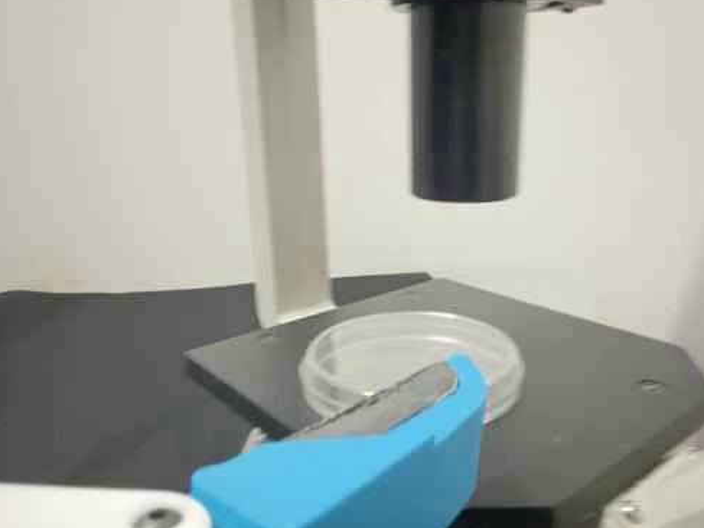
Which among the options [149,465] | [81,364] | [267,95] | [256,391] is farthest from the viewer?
[81,364]

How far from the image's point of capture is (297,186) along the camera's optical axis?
0.37m

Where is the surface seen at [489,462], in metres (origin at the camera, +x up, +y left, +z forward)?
(-0.065, -0.045, 0.201)

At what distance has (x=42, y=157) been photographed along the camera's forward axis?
0.88 m

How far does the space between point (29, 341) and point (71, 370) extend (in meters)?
0.11

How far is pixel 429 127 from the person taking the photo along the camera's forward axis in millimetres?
241

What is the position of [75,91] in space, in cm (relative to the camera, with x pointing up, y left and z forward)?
(22.5, 36.0, 86.4)

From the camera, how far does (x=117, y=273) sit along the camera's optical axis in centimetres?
93.3

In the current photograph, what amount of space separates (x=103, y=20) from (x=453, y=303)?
2.317ft

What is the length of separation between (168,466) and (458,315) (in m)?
0.30

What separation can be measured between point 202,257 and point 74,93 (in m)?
0.27

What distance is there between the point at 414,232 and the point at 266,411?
62.0cm

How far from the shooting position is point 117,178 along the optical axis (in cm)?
89.7

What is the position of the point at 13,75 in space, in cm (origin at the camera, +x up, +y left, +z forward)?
(24.1, 43.2, 85.4)

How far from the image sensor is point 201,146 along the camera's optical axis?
895 millimetres

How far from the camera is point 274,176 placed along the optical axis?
0.36 metres

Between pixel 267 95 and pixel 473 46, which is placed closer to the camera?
pixel 473 46

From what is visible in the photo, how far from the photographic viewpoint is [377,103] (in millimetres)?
788

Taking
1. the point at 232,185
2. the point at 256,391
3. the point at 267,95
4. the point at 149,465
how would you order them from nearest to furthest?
1. the point at 256,391
2. the point at 267,95
3. the point at 149,465
4. the point at 232,185

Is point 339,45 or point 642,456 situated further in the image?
point 339,45

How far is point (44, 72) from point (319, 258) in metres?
0.65

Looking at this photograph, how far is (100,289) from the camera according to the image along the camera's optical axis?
93.7 centimetres

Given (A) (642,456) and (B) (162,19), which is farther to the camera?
(B) (162,19)
